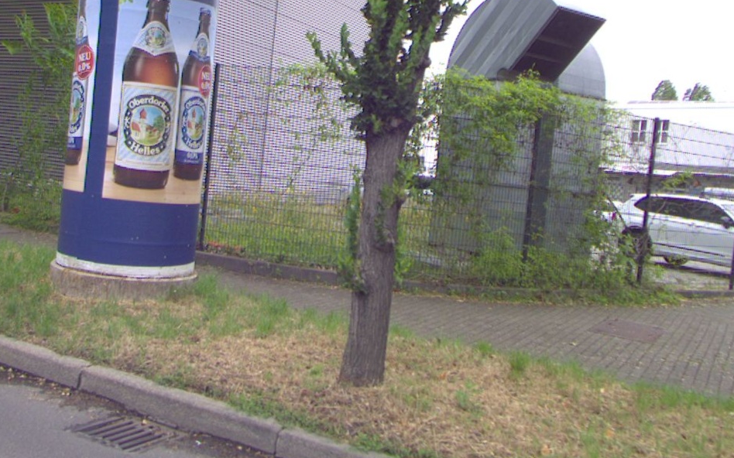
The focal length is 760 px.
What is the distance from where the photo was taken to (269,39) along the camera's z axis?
2150 cm

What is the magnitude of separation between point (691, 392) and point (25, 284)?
19.9 ft

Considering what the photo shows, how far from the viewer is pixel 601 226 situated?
11.5 metres

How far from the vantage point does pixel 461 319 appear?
8955 mm

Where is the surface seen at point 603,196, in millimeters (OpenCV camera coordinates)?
(3317, -450, 11169)

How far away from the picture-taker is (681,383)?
23.6 feet

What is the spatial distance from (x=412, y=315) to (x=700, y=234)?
1087cm

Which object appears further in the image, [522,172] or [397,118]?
[522,172]

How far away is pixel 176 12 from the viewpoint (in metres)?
6.88

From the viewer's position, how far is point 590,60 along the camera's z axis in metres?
12.9

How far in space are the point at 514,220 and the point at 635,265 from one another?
2139 mm

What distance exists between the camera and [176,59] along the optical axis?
6.87 meters

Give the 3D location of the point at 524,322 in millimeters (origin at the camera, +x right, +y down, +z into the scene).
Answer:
(1792, 1033, 9104)

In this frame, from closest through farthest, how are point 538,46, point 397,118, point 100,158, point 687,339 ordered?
point 397,118 < point 100,158 < point 687,339 < point 538,46

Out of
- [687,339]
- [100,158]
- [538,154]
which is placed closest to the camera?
[100,158]

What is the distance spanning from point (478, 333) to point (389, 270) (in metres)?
3.55

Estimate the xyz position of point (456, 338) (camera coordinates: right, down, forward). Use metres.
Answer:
(0.88, 1.05, 7.84)

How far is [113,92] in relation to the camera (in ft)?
22.3

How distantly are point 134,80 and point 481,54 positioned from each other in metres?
6.53

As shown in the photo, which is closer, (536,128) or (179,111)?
(179,111)

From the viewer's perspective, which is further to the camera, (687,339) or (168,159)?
(687,339)

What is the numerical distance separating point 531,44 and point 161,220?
628cm

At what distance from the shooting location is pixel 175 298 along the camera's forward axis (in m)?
7.15
